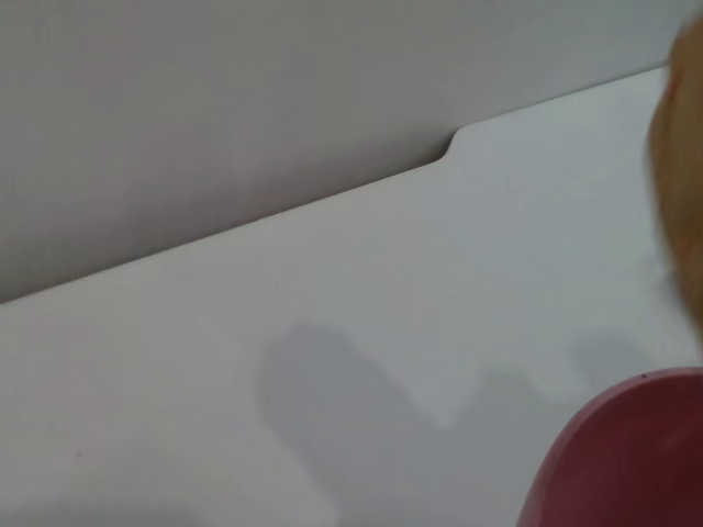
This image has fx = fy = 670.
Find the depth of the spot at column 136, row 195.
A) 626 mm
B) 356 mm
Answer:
B
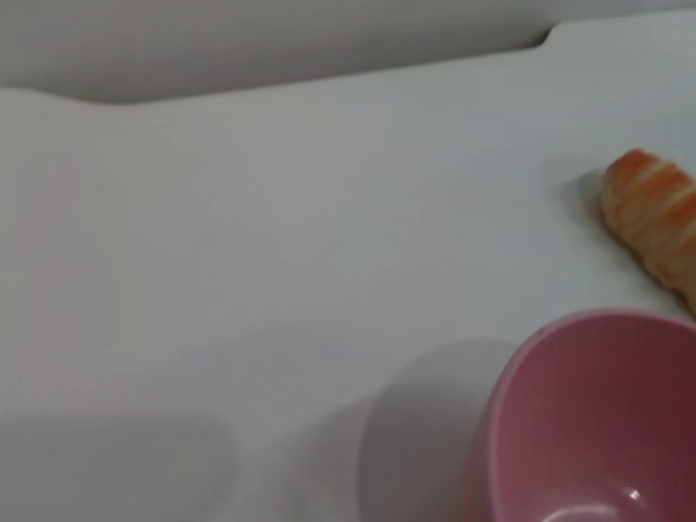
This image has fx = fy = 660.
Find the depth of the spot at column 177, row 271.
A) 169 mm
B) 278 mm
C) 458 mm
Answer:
B
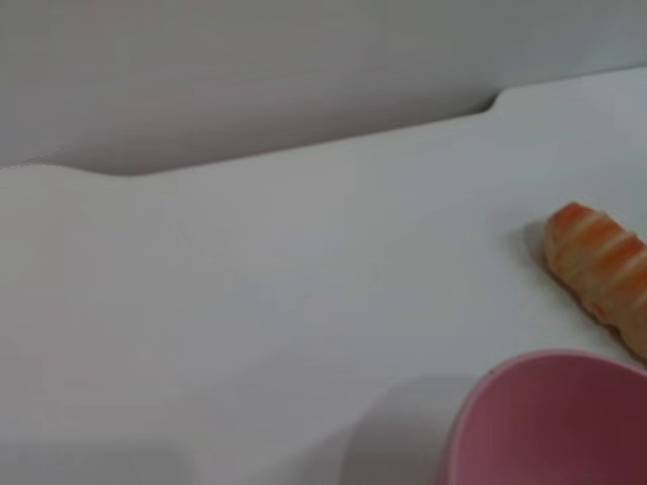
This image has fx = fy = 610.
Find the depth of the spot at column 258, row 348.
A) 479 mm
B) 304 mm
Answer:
B
